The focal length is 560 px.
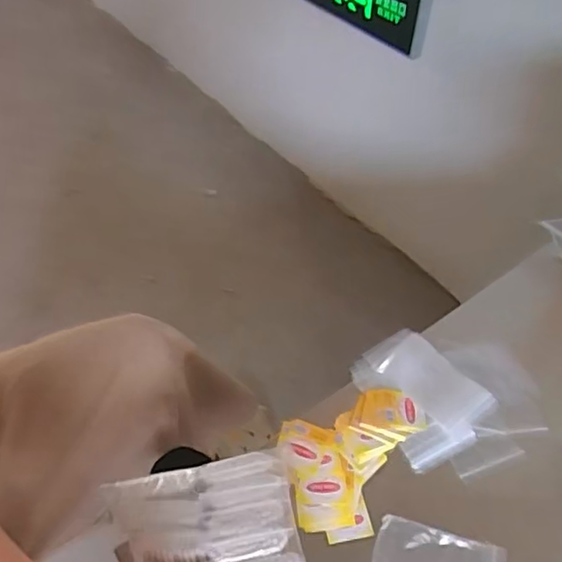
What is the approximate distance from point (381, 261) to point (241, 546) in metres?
0.919

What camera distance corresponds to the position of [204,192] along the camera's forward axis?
1.454 meters

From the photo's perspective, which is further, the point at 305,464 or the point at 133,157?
the point at 133,157

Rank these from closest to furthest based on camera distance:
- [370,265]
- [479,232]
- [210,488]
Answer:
[210,488]
[479,232]
[370,265]

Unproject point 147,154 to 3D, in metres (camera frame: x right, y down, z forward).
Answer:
(-0.421, -0.399, 1.735)

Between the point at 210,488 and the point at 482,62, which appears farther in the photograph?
the point at 482,62

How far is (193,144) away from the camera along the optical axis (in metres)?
1.684

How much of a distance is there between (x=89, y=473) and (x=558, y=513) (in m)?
0.408

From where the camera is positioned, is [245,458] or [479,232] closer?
[245,458]

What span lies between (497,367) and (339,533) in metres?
0.225

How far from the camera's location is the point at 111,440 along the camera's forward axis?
52.1 cm

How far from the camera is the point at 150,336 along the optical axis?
0.585 m

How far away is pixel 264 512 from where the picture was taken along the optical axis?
0.439 m

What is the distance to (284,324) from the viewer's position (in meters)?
1.208

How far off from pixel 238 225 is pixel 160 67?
790 mm

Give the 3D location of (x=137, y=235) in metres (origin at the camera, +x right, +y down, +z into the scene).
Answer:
(-0.384, -0.123, 1.481)

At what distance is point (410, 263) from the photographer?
125.4cm

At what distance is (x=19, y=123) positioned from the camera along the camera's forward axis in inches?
75.01

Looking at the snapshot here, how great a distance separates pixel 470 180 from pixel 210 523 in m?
0.918

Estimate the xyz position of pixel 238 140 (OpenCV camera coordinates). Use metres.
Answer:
(-0.125, -0.414, 1.634)

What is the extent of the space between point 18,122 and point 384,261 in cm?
141.0

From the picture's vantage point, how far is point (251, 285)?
1275 millimetres

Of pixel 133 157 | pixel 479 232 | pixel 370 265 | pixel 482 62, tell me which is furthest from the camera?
pixel 133 157
